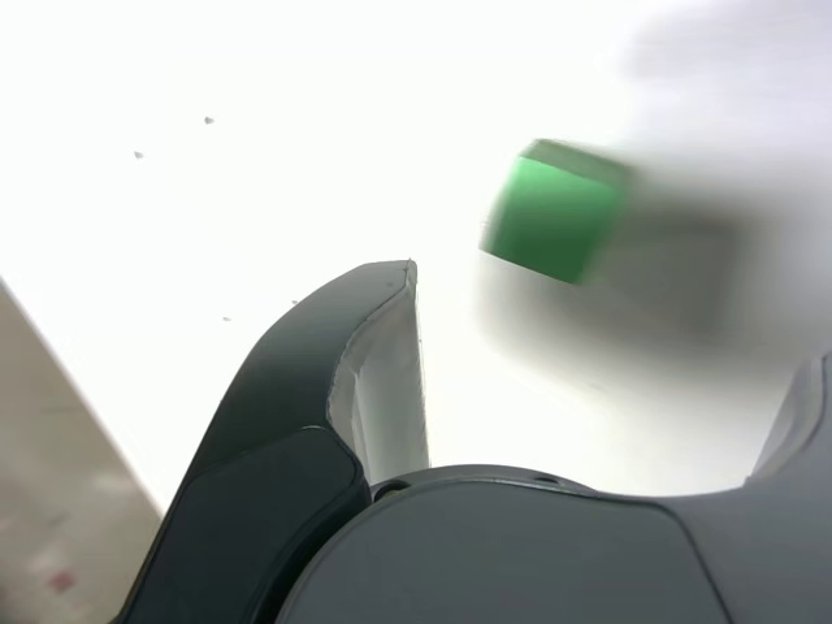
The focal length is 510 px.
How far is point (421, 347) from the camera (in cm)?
28.1
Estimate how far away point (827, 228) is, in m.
0.189
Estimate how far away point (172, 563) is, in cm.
6.1
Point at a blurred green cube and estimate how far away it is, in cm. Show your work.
Location: (554, 212)
Opposite edges: (502, 189), (610, 229)
Size in the image = sqrt((610 - 502)^2 + (229 - 189)^2) = 115 px
Actual size ≈ 4.0 cm
Distance from the camera = focal length * actual size / size in the image = 510 * 4.0 / 115 = 17.7 cm
